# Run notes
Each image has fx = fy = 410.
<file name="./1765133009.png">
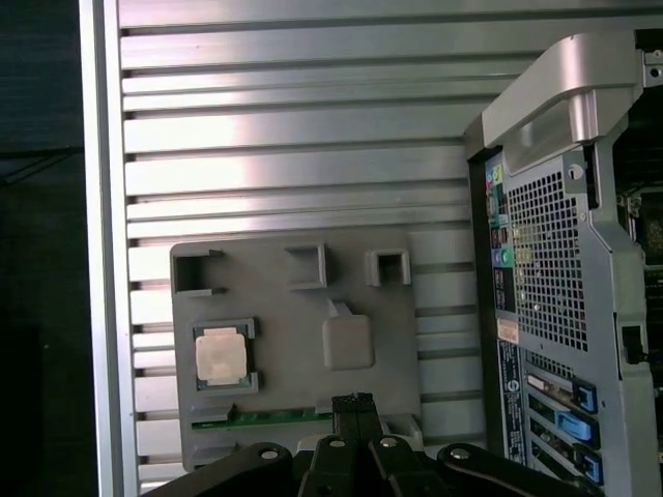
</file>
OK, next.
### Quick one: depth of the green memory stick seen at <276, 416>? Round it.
36 centimetres.

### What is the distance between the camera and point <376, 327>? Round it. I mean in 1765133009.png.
37 centimetres.

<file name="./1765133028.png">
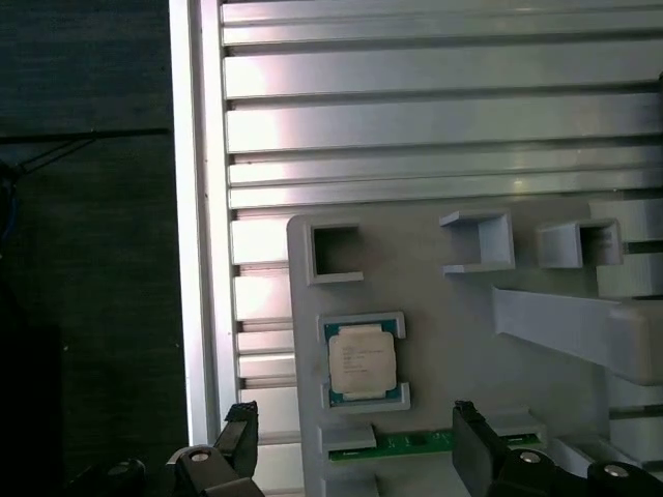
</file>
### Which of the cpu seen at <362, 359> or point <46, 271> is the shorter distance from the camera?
The cpu seen at <362, 359>.

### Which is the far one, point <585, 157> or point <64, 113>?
Point <64, 113>.

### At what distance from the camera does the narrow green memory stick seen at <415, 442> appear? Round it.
27 centimetres.

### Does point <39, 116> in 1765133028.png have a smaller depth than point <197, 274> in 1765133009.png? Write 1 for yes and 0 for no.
0

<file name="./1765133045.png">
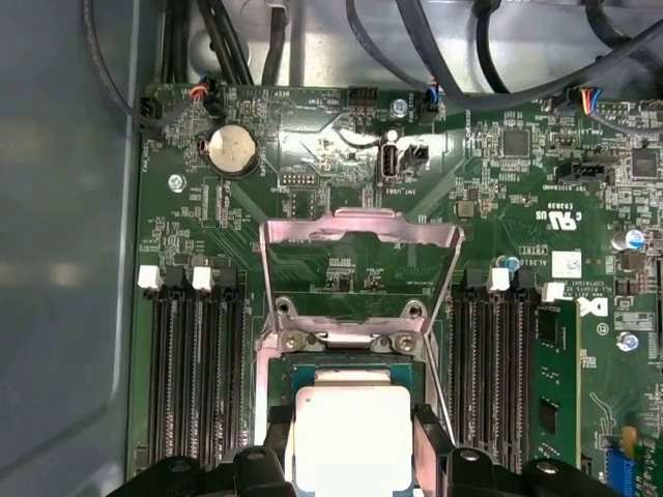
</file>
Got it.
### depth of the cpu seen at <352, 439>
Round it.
15 centimetres.

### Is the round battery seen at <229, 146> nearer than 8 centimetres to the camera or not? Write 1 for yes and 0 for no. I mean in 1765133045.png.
0

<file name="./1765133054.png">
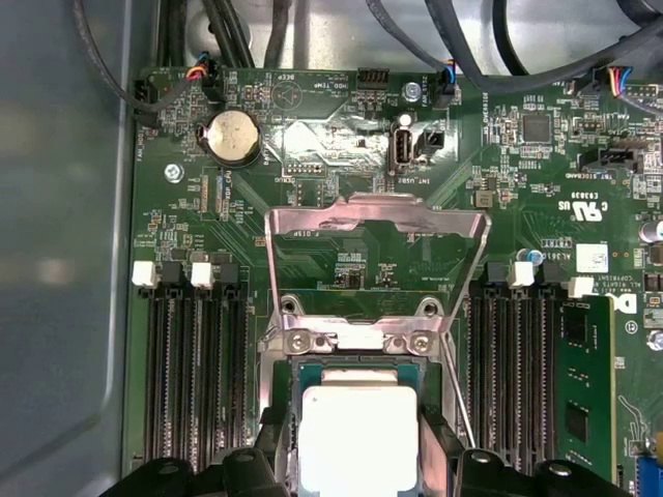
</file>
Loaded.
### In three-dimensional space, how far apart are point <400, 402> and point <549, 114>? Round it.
13 centimetres.

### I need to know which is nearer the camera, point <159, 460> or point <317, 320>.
Point <159, 460>.

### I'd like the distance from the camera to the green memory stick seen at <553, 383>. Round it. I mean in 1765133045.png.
15 centimetres.

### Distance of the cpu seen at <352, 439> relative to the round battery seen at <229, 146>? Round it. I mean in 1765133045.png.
12 centimetres.

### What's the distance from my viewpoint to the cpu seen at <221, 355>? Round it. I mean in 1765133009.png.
35 centimetres.

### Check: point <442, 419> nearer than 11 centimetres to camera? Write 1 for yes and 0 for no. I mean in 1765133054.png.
0

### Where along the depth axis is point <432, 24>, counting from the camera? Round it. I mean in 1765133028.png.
30 centimetres.

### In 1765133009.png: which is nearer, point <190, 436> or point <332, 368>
Point <332, 368>.

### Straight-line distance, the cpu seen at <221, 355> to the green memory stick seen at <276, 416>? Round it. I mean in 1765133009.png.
7 centimetres.

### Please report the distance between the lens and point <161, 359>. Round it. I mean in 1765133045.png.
17 centimetres.

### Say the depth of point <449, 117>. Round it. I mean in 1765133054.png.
17 centimetres.

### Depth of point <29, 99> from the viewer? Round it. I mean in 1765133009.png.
125 centimetres.

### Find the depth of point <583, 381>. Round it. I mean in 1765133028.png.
29 centimetres.

